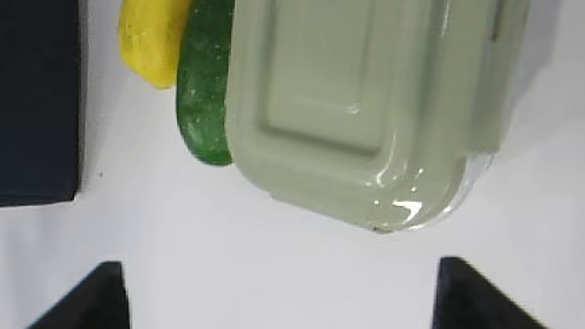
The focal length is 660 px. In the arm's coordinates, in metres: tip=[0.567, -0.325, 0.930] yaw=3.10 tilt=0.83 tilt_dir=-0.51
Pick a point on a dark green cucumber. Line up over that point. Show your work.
Dark green cucumber: pixel (210, 41)
Going straight down, the gripper lands at: (570, 209)
Error right in the image ≈ -0.139 m
Error up in the image ≈ 0.063 m
Image right, in the arm's axes = (cos(yaw), sin(yaw)) = (cos(3.10), sin(3.10)) = (-0.999, 0.042)
Image up, in the arm's axes = (-sin(yaw), cos(yaw)) = (-0.042, -0.999)
Move = error right × image right + error up × image up = -0.139 × (-0.999, 0.042) + 0.063 × (-0.042, -0.999) = (0.136, -0.069) m
New position = tip + move = (0.567, -0.325) + (0.136, -0.069) = (0.703, -0.394) m
Length of the move = √(0.136² + (-0.069)²) = 0.153 m
Lined up before the move (within 0.02 m)? 0.153 ≥ 0.02, so no
